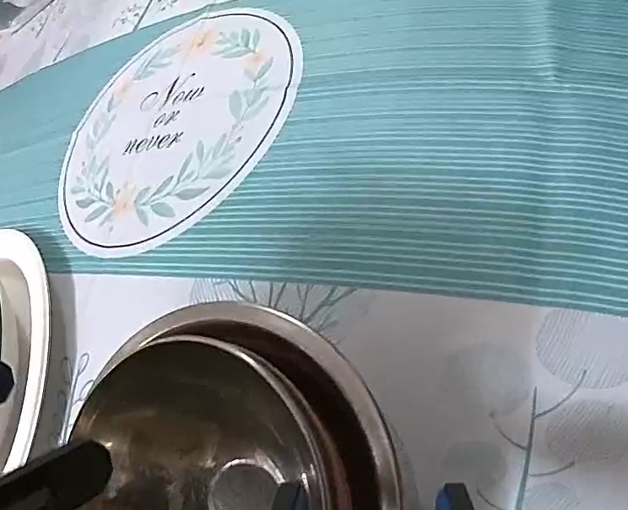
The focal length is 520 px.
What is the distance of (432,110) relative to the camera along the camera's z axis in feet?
0.81

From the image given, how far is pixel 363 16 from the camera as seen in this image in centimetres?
29.9

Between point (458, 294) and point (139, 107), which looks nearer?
point (458, 294)

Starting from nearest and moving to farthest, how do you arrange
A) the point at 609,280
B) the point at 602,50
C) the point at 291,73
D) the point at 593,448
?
the point at 593,448
the point at 609,280
the point at 602,50
the point at 291,73

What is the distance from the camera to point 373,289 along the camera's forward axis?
221 millimetres

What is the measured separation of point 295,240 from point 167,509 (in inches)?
5.36

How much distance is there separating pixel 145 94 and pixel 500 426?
0.32 m

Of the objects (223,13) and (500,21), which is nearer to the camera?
(500,21)

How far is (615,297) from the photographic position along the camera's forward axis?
0.18 m

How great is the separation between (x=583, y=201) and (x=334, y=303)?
11.8 centimetres

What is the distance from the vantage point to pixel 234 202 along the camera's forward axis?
27.5cm

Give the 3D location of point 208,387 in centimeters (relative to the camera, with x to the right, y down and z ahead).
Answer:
(-3.5, 4.2, 16.2)

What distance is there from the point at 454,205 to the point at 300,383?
114 millimetres

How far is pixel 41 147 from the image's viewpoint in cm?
40.2

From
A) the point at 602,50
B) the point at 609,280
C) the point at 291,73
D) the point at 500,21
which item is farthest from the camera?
the point at 291,73

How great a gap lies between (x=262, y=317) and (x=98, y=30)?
42.4 centimetres

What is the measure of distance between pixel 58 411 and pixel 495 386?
247mm

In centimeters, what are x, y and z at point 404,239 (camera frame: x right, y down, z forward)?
(4.0, -0.7, 22.5)

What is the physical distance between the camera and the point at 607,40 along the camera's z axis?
22.7 cm

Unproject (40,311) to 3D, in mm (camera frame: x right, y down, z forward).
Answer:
(-171, 27, 289)

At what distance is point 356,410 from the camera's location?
0.15 meters

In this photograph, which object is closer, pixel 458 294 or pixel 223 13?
pixel 458 294

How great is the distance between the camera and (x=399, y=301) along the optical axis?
21.4cm
